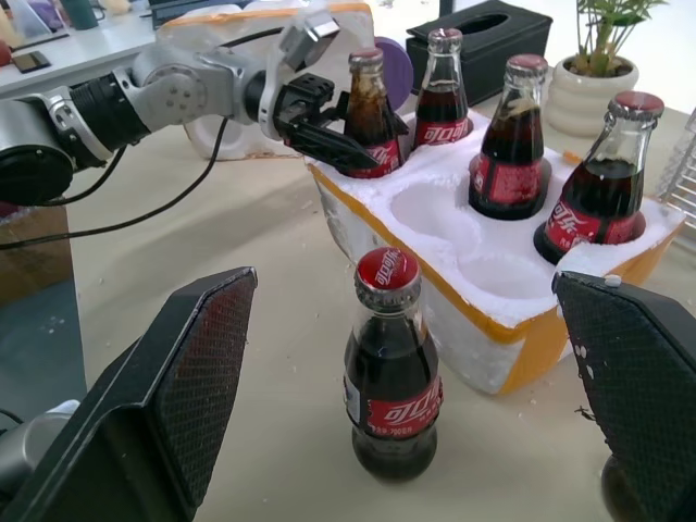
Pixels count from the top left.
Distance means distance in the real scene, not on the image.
Point [185, 291] and point [534, 413]: distance? -> 11.7 in
Farther one, point [185, 291] or point [534, 413]? -> point [534, 413]
Not the pixel distance, the real one: how far is point [498, 186] from point [630, 133]? -> 3.9 in
Point [36, 101] is how far from the camera? -> 13.5 in
Looking at this photo, what's the depth of point [361, 163]? -> 14.0 in
